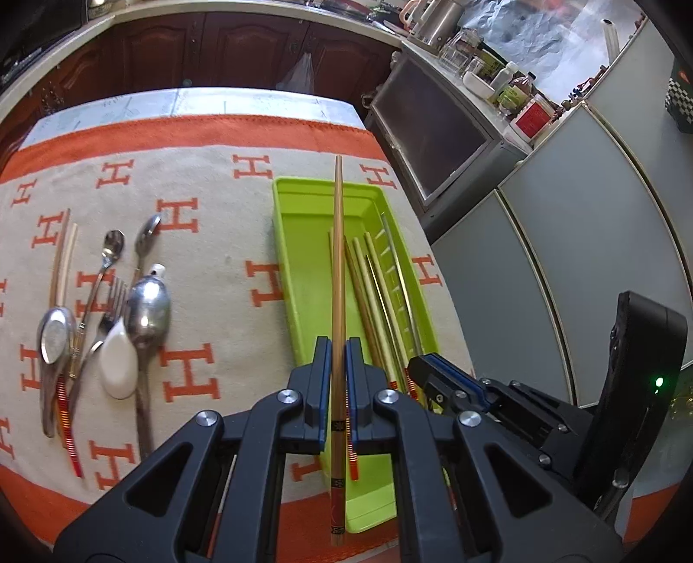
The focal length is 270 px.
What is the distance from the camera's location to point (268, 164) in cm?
29.4

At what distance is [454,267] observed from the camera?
2.273 feet

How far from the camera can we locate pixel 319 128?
0.366 metres

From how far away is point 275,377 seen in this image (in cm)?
19.7

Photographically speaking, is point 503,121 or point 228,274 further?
point 503,121

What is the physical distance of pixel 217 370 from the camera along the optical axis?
0.182 metres

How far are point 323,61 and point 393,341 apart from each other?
1.020m

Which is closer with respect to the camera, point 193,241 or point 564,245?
point 193,241

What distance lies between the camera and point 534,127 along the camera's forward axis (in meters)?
0.536

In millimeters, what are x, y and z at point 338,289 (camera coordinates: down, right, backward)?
(9, 0, -139)

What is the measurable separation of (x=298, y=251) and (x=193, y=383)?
153 mm

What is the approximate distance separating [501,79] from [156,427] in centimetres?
112.5

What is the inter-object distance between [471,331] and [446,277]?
0.175 meters

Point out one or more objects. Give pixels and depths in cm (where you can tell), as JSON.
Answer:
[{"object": "white spoon", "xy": [118, 364], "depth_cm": 13.9}, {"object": "green tray", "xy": [299, 269], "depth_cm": 24.5}, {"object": "fork", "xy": [111, 303], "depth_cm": 16.5}, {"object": "wooden chopstick", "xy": [338, 277]}, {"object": "patterned cloth", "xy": [208, 260], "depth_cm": 21.9}]

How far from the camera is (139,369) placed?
5.98 inches

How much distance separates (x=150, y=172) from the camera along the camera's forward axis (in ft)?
0.755

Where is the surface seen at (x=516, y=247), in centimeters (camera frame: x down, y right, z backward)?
(-5.9, 40.6, -50.8)

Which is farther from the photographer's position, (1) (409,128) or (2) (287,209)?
(1) (409,128)
